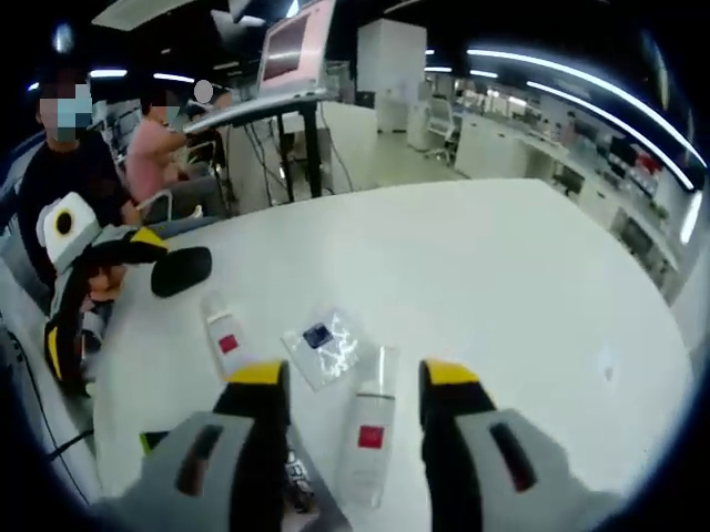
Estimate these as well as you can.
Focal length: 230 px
Relative to the camera, the spot at (185,358) sits at a depth of 17.2 cm.
Along the camera's viewing axis, the spot at (422,204) is 38.5 cm out.
The distance separating the spot at (501,190) and the spot at (264,198) is roughly 164.0 cm.
The distance between the lens and the spot at (264,198) is 168.1 cm.
From where the picture was taken, the spot at (280,180) is about 161.6 cm away.
Seen from the camera, of the spot at (401,75) and the spot at (486,201) the further one is the spot at (401,75).
The straight-line distance between the spot at (422,204) and the spot at (280,180) is 149.5 cm.
The camera sees the spot at (501,190) at a depth of 46.9 cm.
